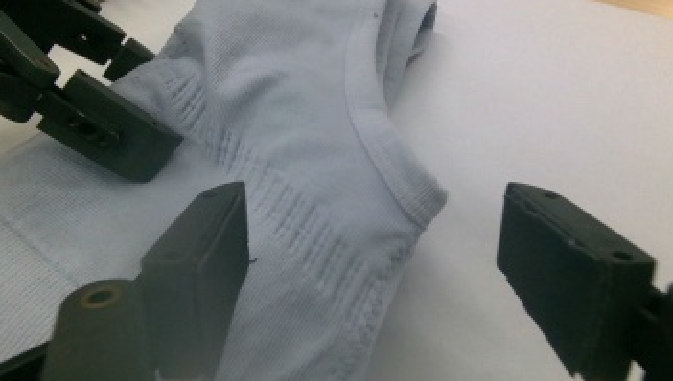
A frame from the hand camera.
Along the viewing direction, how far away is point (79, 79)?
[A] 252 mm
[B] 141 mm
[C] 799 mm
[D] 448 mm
[B] 141 mm
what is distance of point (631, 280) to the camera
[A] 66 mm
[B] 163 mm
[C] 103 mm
[A] 66 mm
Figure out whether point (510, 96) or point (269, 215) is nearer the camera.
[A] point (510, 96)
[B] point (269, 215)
[B] point (269, 215)
